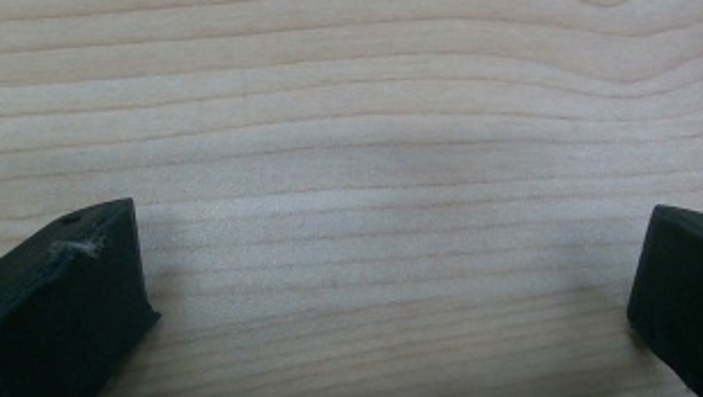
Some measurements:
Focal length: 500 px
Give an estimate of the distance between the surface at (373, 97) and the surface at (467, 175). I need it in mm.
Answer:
29 mm
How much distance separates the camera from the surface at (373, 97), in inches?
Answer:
4.8 in
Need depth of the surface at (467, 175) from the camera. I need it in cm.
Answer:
11.3 cm
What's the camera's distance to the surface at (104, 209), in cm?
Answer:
8.0 cm
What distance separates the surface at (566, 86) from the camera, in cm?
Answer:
12.4 cm
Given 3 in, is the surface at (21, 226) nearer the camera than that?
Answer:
No
